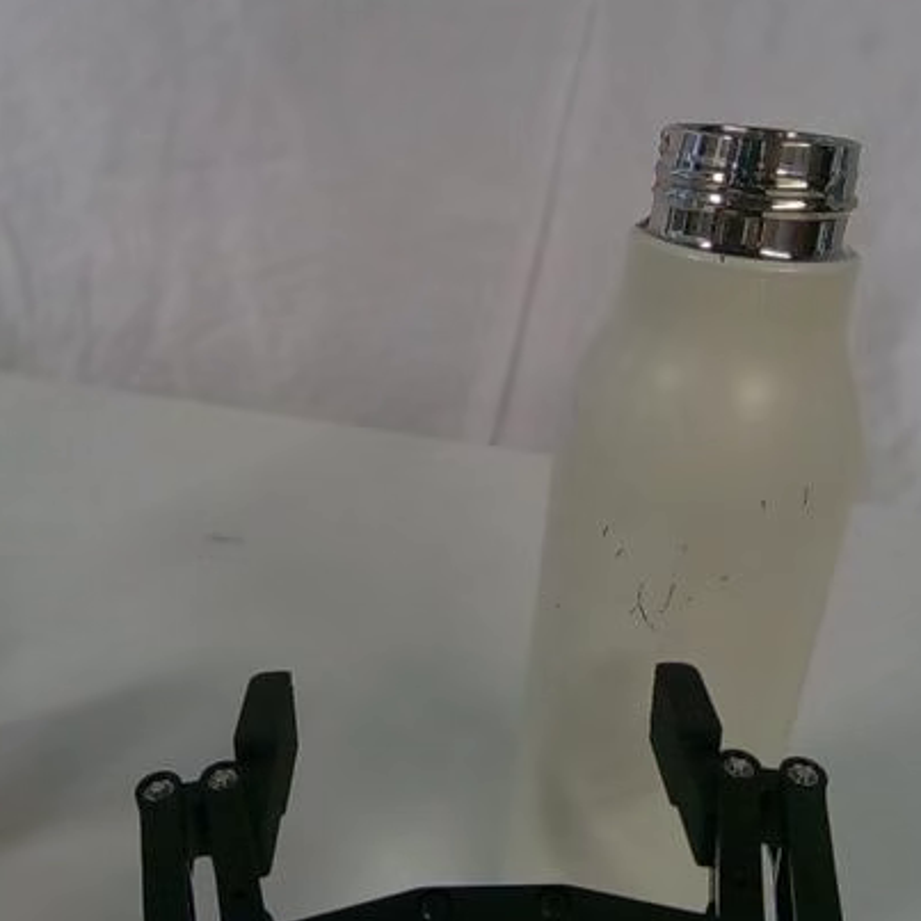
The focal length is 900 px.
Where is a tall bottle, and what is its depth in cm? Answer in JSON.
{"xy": [709, 458], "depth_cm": 19.3}
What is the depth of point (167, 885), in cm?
13.2
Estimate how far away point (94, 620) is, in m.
0.383
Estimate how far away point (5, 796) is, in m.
0.293
